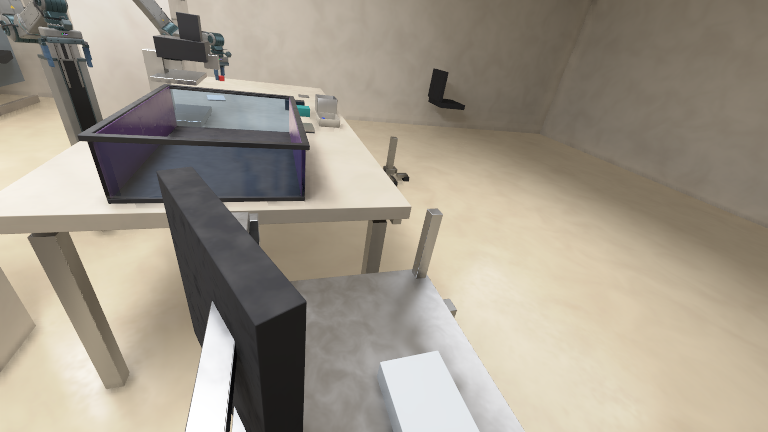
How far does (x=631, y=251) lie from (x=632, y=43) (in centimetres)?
425.6

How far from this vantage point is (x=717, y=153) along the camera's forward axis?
4013 mm

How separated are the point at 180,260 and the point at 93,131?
41.1cm

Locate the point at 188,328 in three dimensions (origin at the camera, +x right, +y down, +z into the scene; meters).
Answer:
(-0.888, 0.511, 1.390)

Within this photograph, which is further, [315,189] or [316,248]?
[316,248]

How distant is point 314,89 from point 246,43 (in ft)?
7.73

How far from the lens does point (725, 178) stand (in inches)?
155.50

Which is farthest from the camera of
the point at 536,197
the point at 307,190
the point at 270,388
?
the point at 536,197

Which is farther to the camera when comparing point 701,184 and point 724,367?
point 701,184

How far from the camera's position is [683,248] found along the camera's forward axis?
2.83 meters

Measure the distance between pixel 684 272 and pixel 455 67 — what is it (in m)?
4.38

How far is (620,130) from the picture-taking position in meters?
5.12

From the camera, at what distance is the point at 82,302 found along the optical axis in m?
0.93

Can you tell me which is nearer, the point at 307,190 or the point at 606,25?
the point at 307,190

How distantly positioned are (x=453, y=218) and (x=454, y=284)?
2.896ft

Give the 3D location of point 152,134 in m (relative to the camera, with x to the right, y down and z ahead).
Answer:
(-0.815, -0.287, 1.076)

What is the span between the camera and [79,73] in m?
1.74

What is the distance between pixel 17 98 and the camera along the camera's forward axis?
3.74m

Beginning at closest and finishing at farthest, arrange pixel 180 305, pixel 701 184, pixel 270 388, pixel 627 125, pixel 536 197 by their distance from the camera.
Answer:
pixel 270 388 → pixel 180 305 → pixel 536 197 → pixel 701 184 → pixel 627 125

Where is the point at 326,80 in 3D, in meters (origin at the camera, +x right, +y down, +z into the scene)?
(-0.912, -2.149, 4.849)

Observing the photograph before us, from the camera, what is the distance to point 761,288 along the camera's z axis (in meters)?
2.42

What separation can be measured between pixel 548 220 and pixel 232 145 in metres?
2.91

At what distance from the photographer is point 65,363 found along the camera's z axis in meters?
1.18
